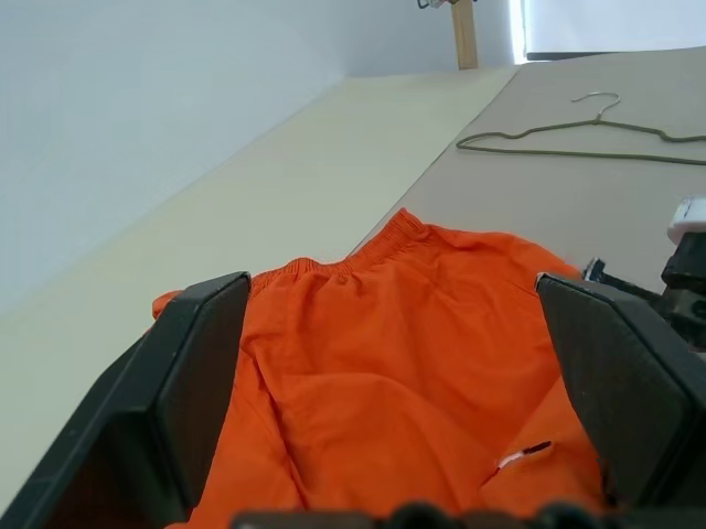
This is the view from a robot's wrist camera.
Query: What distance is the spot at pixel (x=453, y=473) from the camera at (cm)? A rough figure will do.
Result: approx. 24 cm
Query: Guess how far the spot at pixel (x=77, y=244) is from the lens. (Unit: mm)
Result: approx. 630 mm
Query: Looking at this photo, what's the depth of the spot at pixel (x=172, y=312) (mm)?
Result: approx. 76 mm
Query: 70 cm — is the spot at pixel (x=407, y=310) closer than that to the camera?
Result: yes
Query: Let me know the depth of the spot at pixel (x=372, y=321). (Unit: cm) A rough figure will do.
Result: approx. 36 cm
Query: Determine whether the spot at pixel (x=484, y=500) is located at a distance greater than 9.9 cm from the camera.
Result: yes
